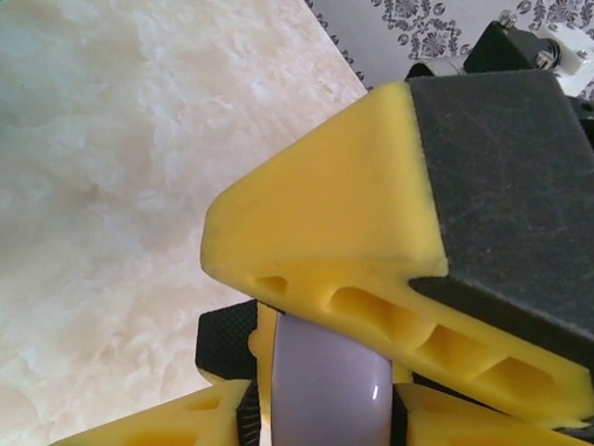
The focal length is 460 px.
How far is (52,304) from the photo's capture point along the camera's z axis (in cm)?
22.8

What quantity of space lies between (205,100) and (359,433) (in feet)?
1.076

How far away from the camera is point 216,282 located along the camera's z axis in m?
0.296

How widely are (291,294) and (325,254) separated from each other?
0.039ft

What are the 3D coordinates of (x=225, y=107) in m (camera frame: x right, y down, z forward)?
(-0.057, -0.092, 0.376)

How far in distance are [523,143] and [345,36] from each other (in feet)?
2.018

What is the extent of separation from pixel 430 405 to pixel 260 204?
43 mm

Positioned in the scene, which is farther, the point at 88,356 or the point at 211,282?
the point at 211,282

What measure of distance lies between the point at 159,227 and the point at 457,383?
24.5 cm

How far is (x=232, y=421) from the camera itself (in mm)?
72

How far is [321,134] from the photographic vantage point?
0.239ft

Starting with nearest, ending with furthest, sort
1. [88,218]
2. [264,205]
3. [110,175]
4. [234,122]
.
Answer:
[264,205]
[88,218]
[110,175]
[234,122]

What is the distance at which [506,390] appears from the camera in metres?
0.066

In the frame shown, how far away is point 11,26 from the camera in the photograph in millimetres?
280

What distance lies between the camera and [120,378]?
0.233 metres

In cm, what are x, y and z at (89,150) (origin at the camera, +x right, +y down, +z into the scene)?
(-12.2, -4.2, 27.8)

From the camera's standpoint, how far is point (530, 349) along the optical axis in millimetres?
55

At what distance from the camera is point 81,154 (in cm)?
27.3

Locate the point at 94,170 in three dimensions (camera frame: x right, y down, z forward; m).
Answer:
(-0.118, -0.030, 0.274)

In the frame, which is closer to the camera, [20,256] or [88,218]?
[20,256]

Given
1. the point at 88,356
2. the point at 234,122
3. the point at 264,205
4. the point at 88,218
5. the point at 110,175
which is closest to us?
the point at 264,205

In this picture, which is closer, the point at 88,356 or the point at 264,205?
the point at 264,205

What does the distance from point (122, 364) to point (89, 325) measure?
26 millimetres
